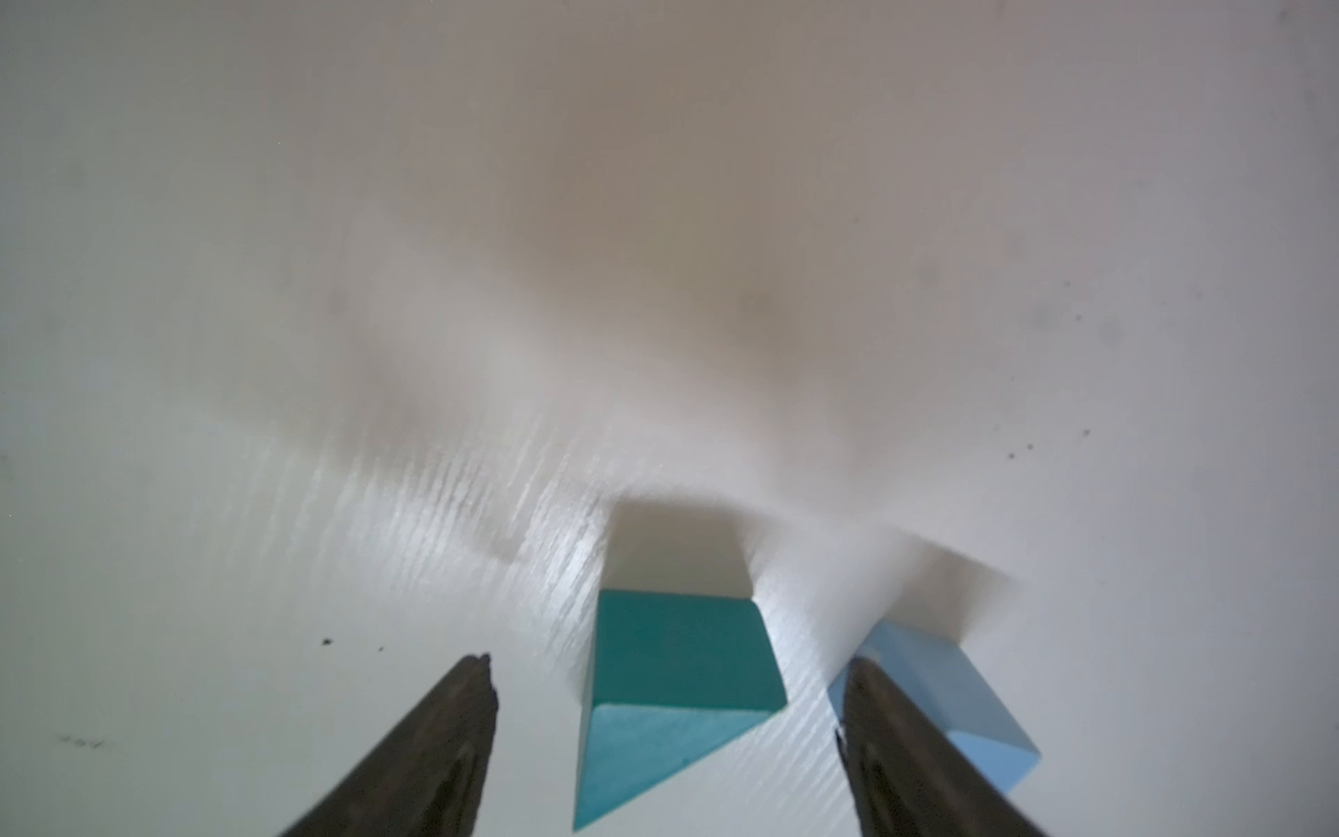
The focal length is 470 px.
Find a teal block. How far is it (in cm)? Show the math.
Position in the image: (685, 684)
Endpoints: (587, 707), (759, 723)
Span in the image = √((759 - 587)² + (723 - 707)²) = 173 px
Physical span ≈ 3.6 cm
Distance from the camera = focal length · physical span / span in the image = 470 · 3.6 / 173 = 9.8 cm
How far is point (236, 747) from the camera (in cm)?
12.4
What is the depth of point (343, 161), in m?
0.08
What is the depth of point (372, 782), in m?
0.06
